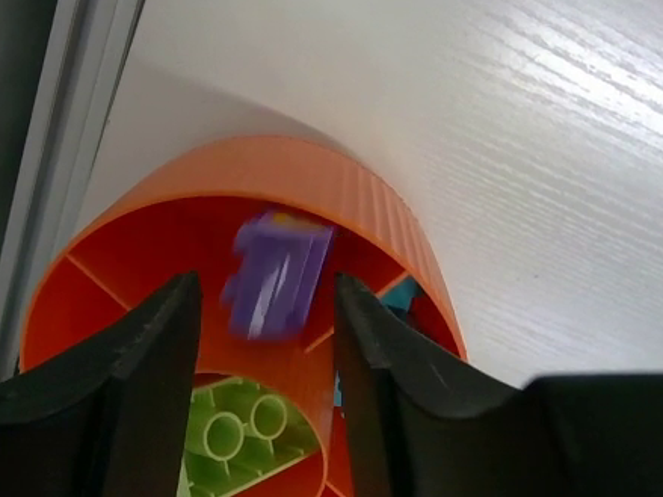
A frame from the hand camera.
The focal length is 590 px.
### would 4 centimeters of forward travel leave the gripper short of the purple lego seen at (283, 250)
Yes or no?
no

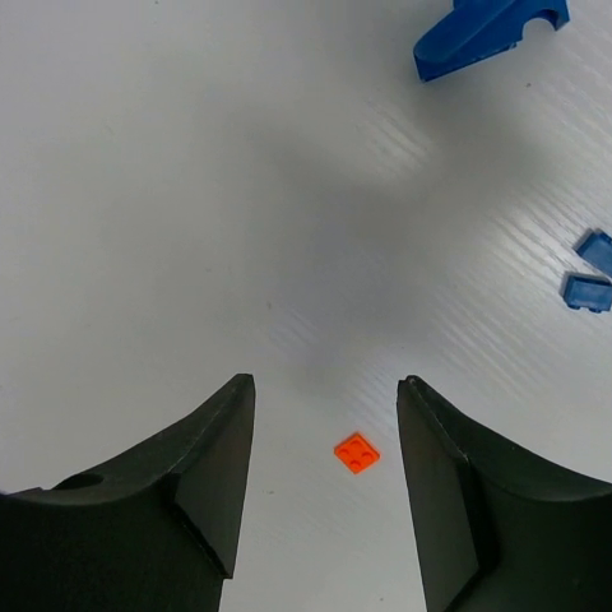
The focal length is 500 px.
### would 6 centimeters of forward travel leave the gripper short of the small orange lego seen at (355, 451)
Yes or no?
no

